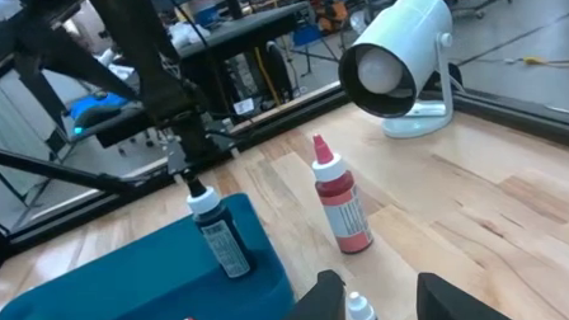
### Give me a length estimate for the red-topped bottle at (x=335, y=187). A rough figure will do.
119 mm

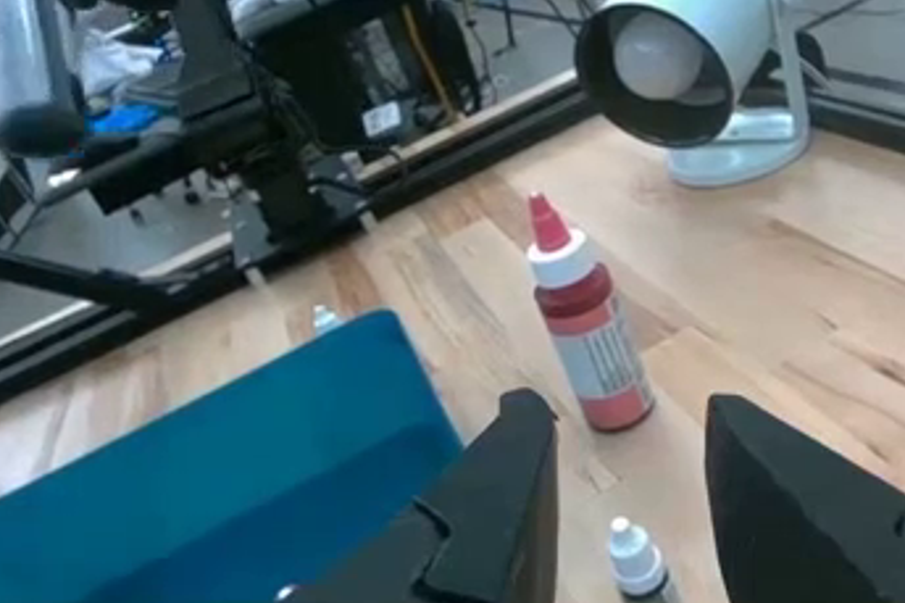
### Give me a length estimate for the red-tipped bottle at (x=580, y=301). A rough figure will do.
117 mm

